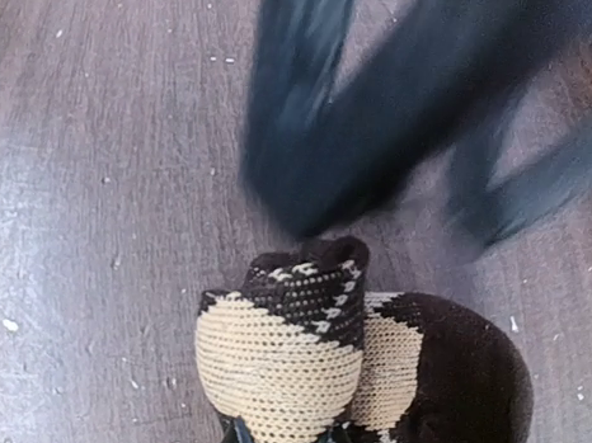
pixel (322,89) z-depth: 1.9 in
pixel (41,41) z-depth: 5.0 in
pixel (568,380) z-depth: 5.4 in
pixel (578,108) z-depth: 7.5 in
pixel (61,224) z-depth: 4.4 in
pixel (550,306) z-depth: 5.7 in
